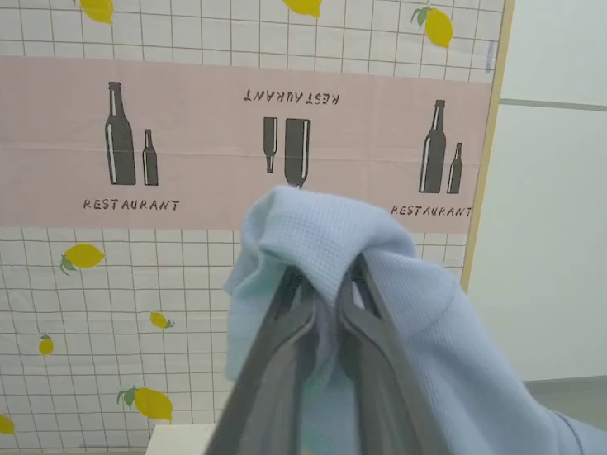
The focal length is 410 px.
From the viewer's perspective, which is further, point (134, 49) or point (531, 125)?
point (531, 125)

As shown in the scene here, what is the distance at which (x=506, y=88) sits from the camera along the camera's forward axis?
3.086ft

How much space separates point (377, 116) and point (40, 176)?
61.8 centimetres

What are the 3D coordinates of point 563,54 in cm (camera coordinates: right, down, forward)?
(61.8, -41.3, 93.2)

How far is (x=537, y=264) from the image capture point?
3.589ft

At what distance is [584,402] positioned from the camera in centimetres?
121.3

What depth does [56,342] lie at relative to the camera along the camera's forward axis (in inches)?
32.24

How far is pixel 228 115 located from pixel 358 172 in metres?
0.27

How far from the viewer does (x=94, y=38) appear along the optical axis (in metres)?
0.67

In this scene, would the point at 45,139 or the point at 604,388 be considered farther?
the point at 604,388

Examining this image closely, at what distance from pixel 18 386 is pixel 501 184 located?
1.21 metres

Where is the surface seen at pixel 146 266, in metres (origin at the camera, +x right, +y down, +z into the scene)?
(-0.305, 0.076, 0.791)

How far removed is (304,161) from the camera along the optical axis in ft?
2.51

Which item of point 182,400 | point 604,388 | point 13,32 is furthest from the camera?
point 604,388

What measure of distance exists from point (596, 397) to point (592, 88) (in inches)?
37.61

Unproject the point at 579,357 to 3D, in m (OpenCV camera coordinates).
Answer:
(0.856, 0.405, 1.209)

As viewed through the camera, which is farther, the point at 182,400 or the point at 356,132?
the point at 182,400

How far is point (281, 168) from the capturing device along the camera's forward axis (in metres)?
0.77

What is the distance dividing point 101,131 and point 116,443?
0.70m

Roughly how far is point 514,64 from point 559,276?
1.962ft

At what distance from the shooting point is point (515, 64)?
0.92 meters

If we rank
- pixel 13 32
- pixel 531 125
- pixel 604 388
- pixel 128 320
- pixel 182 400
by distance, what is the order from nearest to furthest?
pixel 13 32
pixel 128 320
pixel 182 400
pixel 531 125
pixel 604 388

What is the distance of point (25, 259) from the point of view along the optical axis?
2.499 ft
